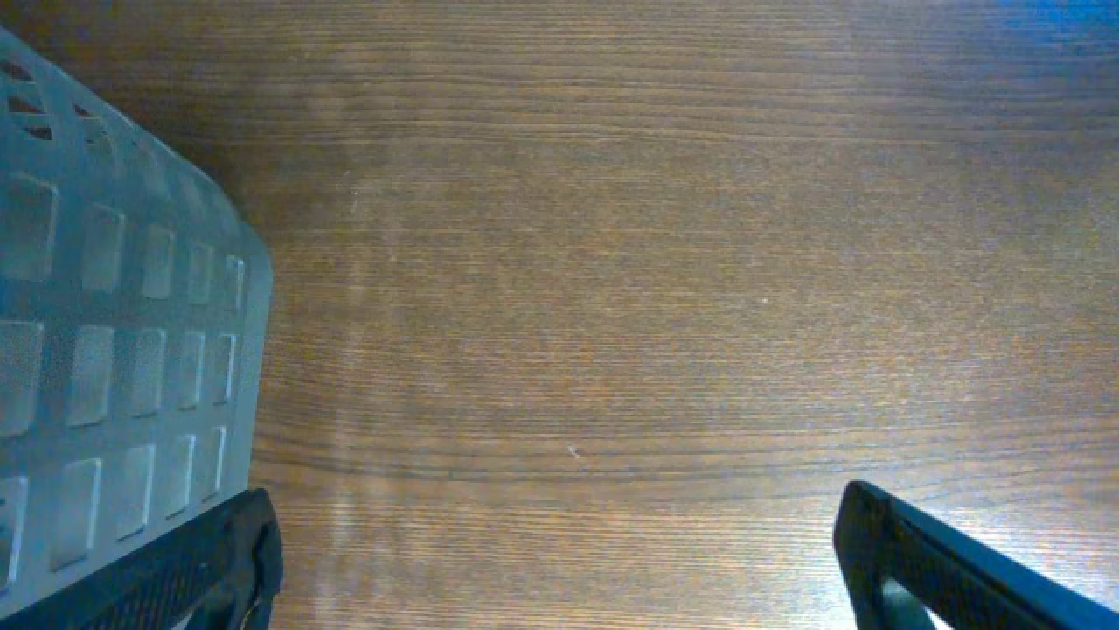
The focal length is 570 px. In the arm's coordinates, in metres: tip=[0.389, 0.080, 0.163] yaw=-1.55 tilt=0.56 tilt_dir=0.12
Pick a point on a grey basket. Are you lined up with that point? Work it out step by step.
Grey basket: pixel (137, 272)
Spot straight below the gripper: (581, 427)
Error right in the image: about -0.132 m
Error up in the image: about 0.054 m
Image right, in the arm's axes = (cos(yaw), sin(yaw)) = (cos(-1.55), sin(-1.55)) = (0.021, -1.000)
Image up, in the arm's axes = (-sin(yaw), cos(yaw)) = (1.000, 0.021)
Move = error right * image right + error up * image up = -0.132 * (0.021, -1.000) + 0.054 * (1.000, 0.021) = (0.051, 0.133) m
Target = tip + move = (0.389, 0.080) + (0.051, 0.133) = (0.440, 0.213) m
Length of the move = sqrt(0.051^2 + 0.133^2) = 0.142 m
Lined up (within 0.02 m)? 0.142 >= 0.02, so no
